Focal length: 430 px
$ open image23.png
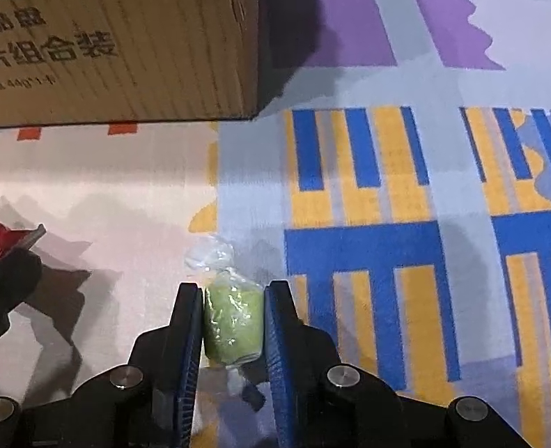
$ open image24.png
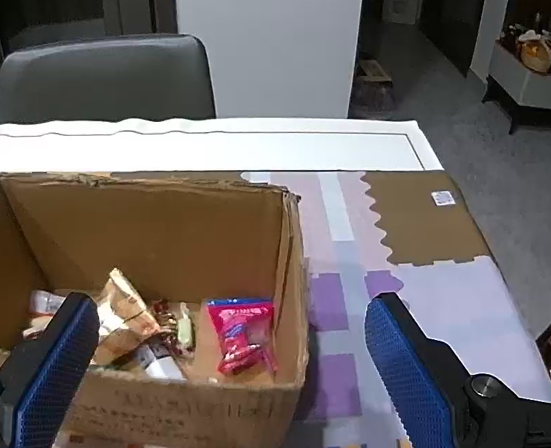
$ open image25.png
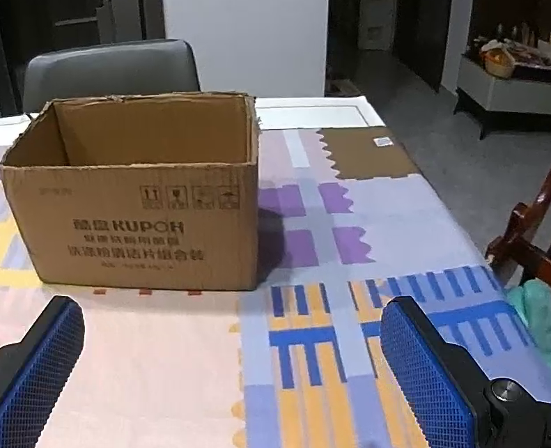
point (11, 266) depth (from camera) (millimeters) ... 435
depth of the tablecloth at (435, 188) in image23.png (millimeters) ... 171
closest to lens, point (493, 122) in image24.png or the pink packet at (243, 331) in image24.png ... pink packet at (243, 331) in image24.png
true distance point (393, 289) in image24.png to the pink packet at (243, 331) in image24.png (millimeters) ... 169
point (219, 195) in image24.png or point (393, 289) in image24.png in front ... point (219, 195) in image24.png
